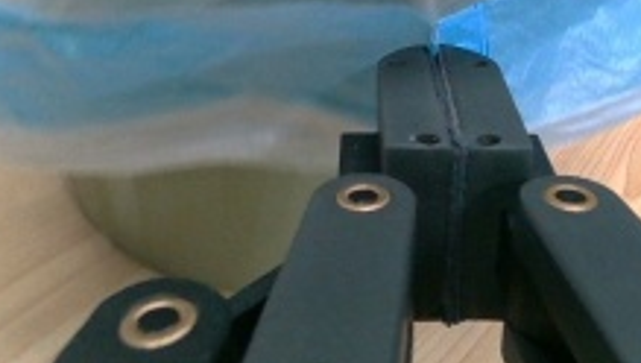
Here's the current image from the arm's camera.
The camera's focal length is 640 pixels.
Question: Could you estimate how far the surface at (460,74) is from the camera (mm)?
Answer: 108 millimeters

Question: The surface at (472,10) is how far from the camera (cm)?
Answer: 11.4 centimeters

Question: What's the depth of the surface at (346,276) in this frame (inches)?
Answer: 2.6 inches

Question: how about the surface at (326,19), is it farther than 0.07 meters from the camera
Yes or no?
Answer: yes

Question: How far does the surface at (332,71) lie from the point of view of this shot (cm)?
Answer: 12.4 centimeters

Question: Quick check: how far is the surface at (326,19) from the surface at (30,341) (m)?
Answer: 0.159 meters

